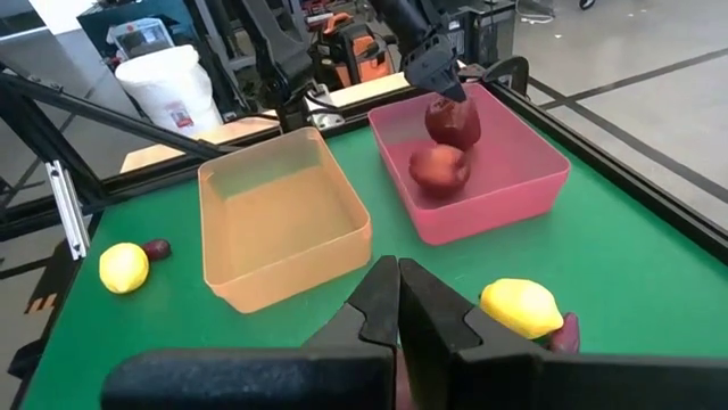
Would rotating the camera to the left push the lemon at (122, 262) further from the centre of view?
no
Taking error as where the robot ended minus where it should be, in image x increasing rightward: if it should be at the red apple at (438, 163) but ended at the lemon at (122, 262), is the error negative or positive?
negative
